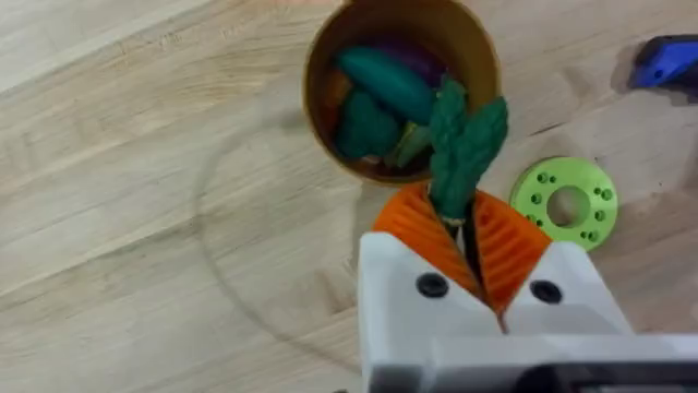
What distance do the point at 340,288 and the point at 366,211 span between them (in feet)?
0.266

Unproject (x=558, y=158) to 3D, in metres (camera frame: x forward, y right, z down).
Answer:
(0.371, 0.199, -0.039)

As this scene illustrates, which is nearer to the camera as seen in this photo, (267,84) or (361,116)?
(361,116)

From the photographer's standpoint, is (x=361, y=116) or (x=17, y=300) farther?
(x=17, y=300)

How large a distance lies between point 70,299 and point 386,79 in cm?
37.5

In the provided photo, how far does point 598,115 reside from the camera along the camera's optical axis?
39.9 centimetres

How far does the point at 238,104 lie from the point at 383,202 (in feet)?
0.585

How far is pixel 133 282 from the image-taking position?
396 mm

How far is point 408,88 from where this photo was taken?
327mm

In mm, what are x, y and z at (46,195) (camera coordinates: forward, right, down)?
(403, -304, -5)

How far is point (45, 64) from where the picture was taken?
0.410m

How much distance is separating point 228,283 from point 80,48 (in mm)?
287

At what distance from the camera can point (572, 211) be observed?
377 millimetres

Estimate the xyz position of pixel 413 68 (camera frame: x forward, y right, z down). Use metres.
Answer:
(0.349, 0.060, -0.116)

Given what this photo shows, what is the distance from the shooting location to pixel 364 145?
0.353m

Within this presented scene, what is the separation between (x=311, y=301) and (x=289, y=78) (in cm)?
22.7

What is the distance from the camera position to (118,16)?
0.412m

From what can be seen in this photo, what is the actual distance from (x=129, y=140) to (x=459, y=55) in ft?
1.083

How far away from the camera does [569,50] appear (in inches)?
15.88

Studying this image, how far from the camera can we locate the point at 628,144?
396 millimetres
